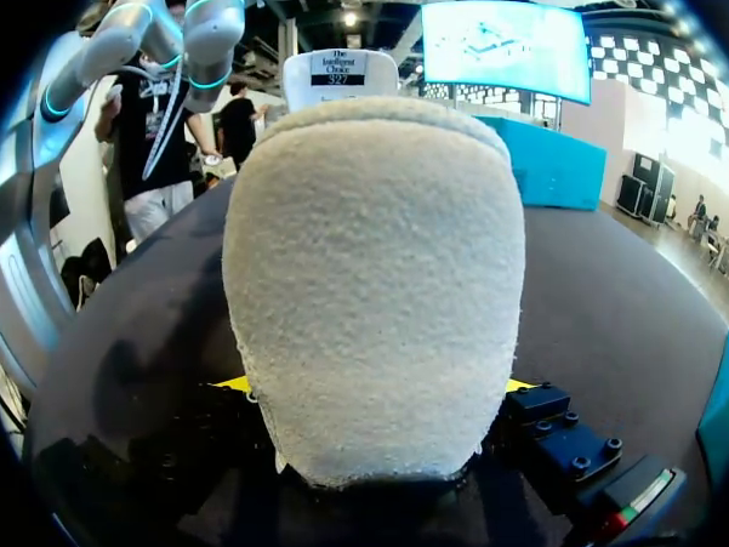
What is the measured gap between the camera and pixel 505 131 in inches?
11.38

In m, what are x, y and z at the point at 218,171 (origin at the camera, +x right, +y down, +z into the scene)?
(-2.473, -1.730, 3.575)

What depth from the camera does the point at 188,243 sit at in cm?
30.9

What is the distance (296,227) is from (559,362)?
0.542 ft

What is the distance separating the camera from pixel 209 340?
0.511 ft

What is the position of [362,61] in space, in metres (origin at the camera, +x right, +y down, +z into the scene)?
(-0.003, -0.135, 0.121)

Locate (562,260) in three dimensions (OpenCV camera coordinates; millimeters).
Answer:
(212, -16, 214)

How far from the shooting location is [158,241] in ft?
1.116

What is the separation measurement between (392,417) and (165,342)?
195mm

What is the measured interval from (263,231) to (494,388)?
0.212 ft

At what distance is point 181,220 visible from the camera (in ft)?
1.385

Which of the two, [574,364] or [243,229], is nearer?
[243,229]

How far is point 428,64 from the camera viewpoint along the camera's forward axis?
1176 millimetres

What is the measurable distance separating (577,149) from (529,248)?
0.284 m

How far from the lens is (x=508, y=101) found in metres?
3.296

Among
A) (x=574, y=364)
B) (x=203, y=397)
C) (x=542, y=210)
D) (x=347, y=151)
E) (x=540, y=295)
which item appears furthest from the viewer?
(x=542, y=210)

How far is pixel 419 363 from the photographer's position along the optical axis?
4.9 centimetres

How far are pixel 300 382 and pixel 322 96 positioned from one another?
0.165 m

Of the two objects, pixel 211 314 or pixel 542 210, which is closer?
pixel 211 314

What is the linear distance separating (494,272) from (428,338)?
2.0 cm

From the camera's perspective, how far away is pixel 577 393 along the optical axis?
0.097 m

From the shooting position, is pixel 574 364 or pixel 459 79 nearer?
pixel 574 364

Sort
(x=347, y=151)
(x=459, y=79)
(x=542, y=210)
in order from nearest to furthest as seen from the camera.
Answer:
(x=347, y=151)
(x=542, y=210)
(x=459, y=79)
